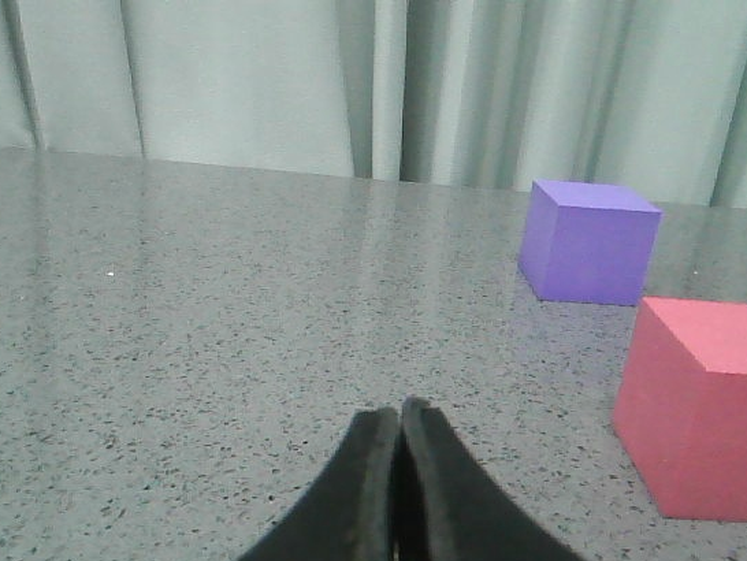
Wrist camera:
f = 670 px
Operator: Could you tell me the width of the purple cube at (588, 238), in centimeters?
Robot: 7.8 centimeters
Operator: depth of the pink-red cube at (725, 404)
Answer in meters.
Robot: 0.217 meters
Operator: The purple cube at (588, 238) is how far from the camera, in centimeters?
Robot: 38.8 centimeters
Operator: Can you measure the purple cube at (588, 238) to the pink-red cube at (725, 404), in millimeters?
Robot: 184 millimeters
